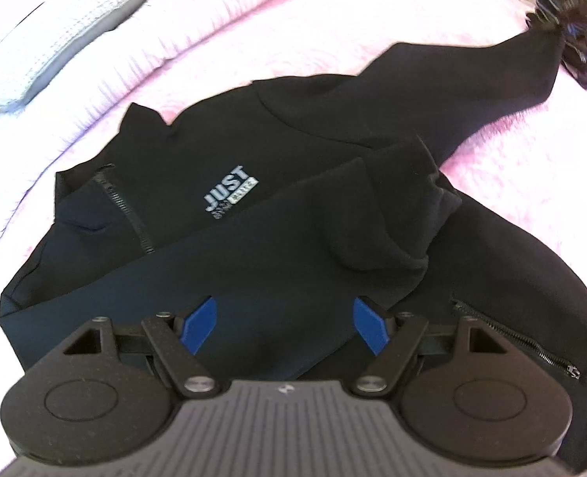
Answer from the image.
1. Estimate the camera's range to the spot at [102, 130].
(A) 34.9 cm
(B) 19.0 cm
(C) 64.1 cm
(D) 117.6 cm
A
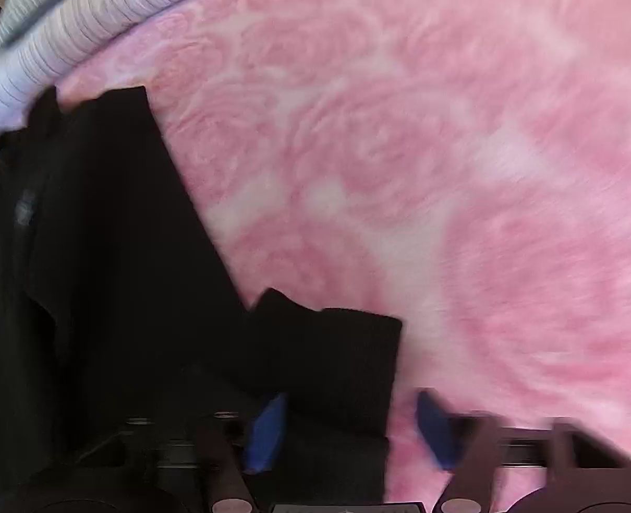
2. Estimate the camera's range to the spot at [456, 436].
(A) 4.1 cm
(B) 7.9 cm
B
